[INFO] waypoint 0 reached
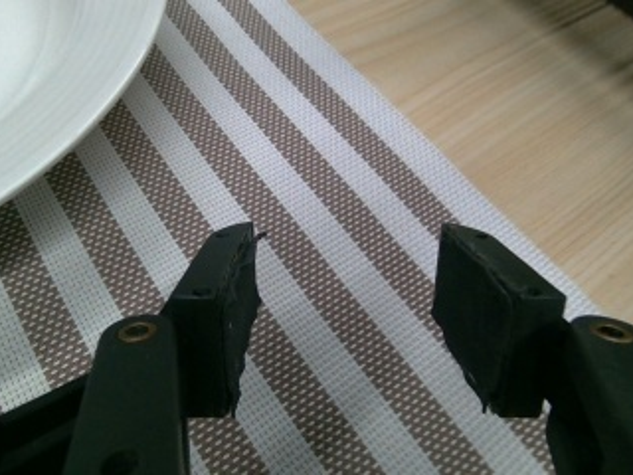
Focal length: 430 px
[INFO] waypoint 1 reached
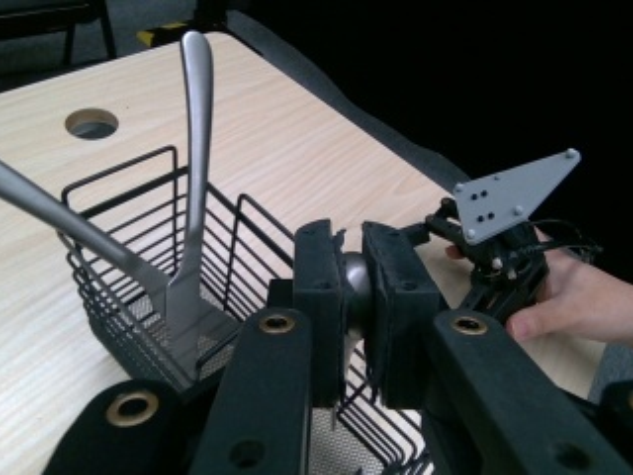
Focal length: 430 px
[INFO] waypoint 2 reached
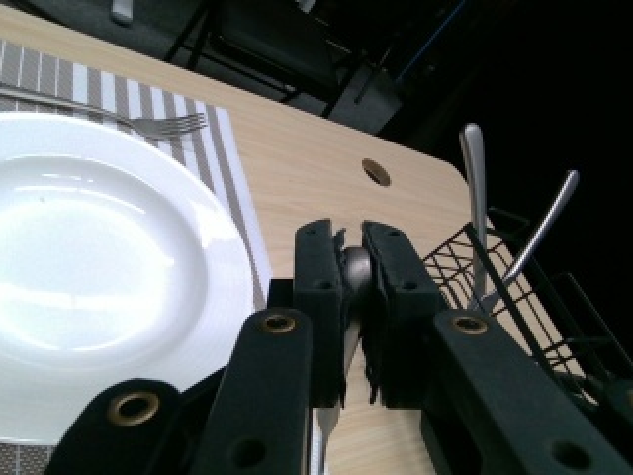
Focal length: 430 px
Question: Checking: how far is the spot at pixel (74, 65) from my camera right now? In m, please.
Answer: Depth: 0.375 m.

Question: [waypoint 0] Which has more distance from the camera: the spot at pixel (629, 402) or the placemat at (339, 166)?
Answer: The placemat at (339, 166).

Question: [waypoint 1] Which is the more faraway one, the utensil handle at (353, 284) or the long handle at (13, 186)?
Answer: It's the long handle.

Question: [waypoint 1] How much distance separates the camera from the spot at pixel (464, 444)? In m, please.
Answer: Around 0.067 m.

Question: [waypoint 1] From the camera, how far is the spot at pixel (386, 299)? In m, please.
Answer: 0.081 m.

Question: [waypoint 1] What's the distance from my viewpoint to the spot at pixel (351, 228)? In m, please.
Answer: Its depth is about 0.422 m.

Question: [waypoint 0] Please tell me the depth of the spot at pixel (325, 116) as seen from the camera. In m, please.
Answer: It's roughly 0.156 m from the lens.

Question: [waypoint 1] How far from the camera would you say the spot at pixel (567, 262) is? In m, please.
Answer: Somewhere near 0.343 m.

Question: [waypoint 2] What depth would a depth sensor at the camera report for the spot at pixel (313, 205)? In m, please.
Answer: Roughly 0.453 m.

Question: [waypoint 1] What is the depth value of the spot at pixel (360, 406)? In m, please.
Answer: Somewhere near 0.311 m.

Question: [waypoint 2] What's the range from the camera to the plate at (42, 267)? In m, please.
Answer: Somewhere near 0.251 m.

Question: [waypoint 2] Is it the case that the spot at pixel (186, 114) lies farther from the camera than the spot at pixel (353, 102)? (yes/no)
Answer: No.

